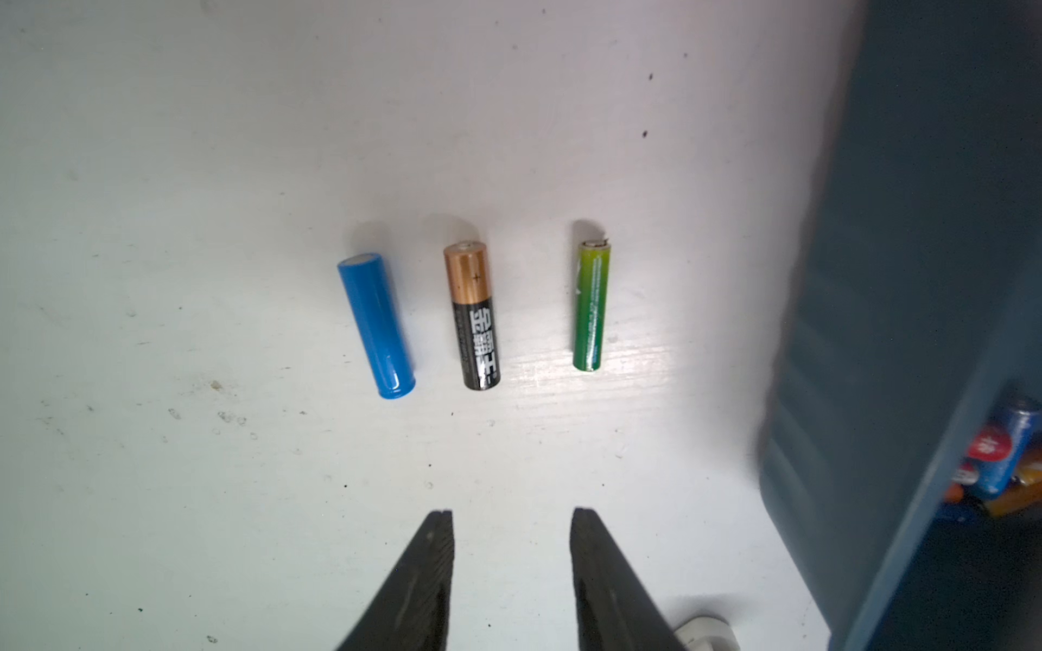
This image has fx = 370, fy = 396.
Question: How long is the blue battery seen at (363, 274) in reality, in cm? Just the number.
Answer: 4.8

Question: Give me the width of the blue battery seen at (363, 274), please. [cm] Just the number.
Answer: 1.3

